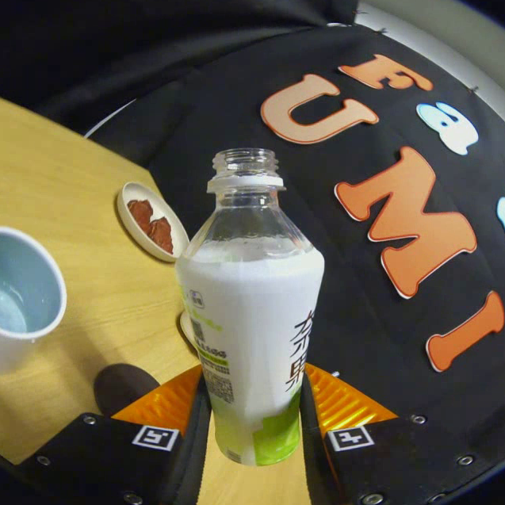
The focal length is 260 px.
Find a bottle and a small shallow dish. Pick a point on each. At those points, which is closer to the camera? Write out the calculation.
Bottle: at (251, 313), depth: about 8.2 cm
Small shallow dish: at (151, 220), depth: about 55.7 cm
Compare the depths: 8.2 < 55.7
Closer to the camera: bottle
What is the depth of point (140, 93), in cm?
67.3
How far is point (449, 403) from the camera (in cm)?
47.6
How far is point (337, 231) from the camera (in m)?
0.560
